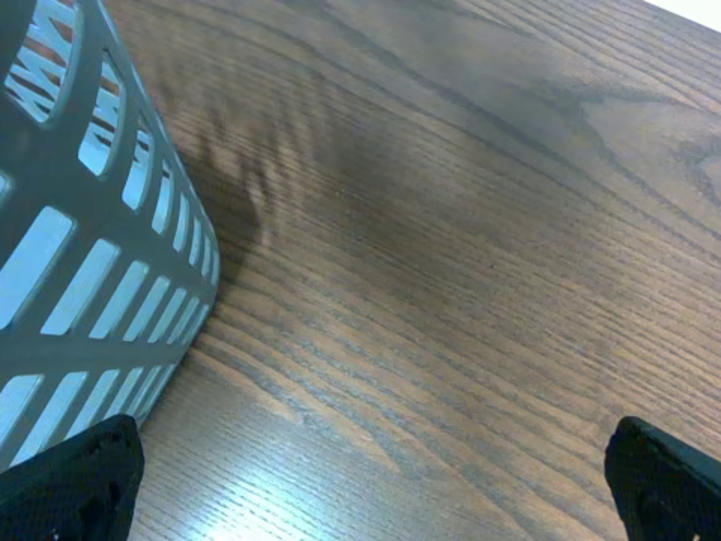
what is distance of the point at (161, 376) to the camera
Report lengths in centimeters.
21.9 centimetres from the camera.

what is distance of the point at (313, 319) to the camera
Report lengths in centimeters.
28.3 centimetres from the camera.

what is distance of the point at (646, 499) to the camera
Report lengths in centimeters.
8.2 centimetres from the camera.

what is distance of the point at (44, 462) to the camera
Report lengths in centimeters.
7.5 centimetres from the camera.

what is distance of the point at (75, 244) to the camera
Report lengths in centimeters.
10.6 centimetres from the camera.

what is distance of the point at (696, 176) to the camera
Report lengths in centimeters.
30.4 centimetres from the camera.

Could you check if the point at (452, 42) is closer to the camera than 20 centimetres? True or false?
false

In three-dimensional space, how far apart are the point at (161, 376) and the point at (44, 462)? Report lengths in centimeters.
I'd say 15.1 centimetres.

